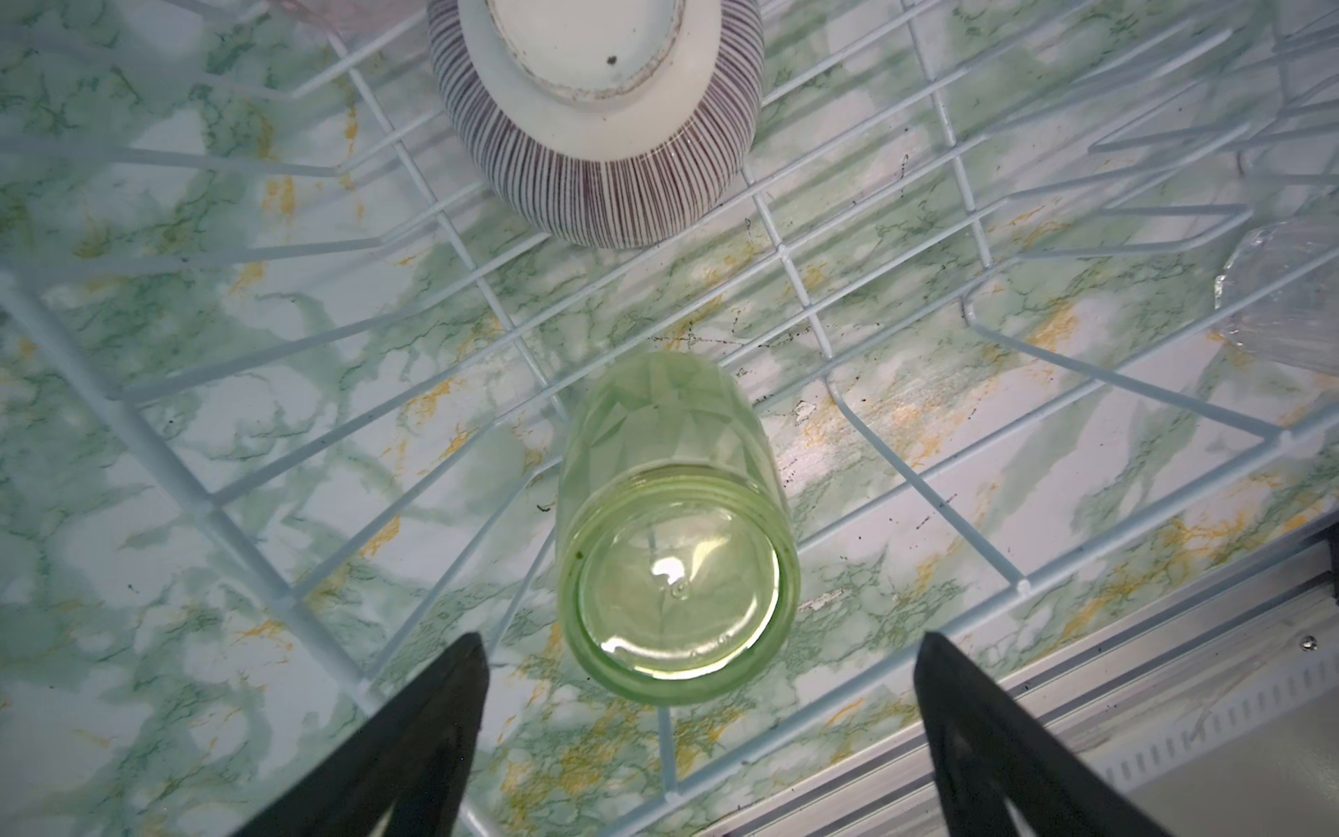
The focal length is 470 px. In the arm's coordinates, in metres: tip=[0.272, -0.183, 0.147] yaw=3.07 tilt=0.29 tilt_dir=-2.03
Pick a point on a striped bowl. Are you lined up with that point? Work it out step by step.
Striped bowl: at (625, 201)
Where the gripper would land: (683, 582)
Offset right in the picture ≈ -0.013 m
Offset up in the picture ≈ 0.092 m
Picture right, in the arm's axes = (cos(yaw), sin(yaw)) = (cos(3.07), sin(3.07)) = (-0.997, 0.072)
Picture up, in the arm's axes = (-sin(yaw), cos(yaw)) = (-0.072, -0.997)
Move = offset right · picture right + offset up · picture up = -0.013 · (-0.997, 0.072) + 0.092 · (-0.072, -0.997) = (0.006, -0.093) m
New position = tip + move = (0.272, -0.183) + (0.006, -0.093) = (0.278, -0.276) m
Distance to move = √(0.006² + (-0.093)²) = 0.093 m
Lined up (within 0.02 m)? 0.093 ≥ 0.02, so no
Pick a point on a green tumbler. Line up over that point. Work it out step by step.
Green tumbler: at (676, 538)
Where the gripper would land: (683, 582)
Offset right in the picture ≈ -0.001 m
Offset up in the picture ≈ 0.011 m
Picture right, in the arm's axes = (cos(yaw), sin(yaw)) = (cos(3.07), sin(3.07)) = (-0.997, 0.072)
Picture up, in the arm's axes = (-sin(yaw), cos(yaw)) = (-0.072, -0.997)
Move = offset right · picture right + offset up · picture up = -0.001 · (-0.997, 0.072) + 0.011 · (-0.072, -0.997) = (0.000, -0.011) m
New position = tip + move = (0.272, -0.183) + (0.000, -0.011) = (0.272, -0.194) m
Distance to move = √(0.000² + (-0.011)²) = 0.011 m
Lined up before the move (within 0.02 m)? 0.011 < 0.02, so yes
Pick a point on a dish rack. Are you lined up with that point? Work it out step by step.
Dish rack: at (1169, 59)
Where the gripper would land: (683, 582)
Offset right in the picture ≈ 0.234 m
Offset up in the picture ≈ 0.164 m
Picture right, in the arm's axes = (cos(yaw), sin(yaw)) = (cos(3.07), sin(3.07)) = (-0.997, 0.072)
Picture up, in the arm's axes = (-sin(yaw), cos(yaw)) = (-0.072, -0.997)
Move = offset right · picture right + offset up · picture up = 0.234 · (-0.997, 0.072) + 0.164 · (-0.072, -0.997) = (-0.245, -0.147) m
New position = tip + move = (0.272, -0.183) + (-0.245, -0.147) = (0.027, -0.330) m
Distance to move = √((-0.245)² + (-0.147)²) = 0.286 m
Lined up (within 0.02 m)? 0.286 ≥ 0.02, so no
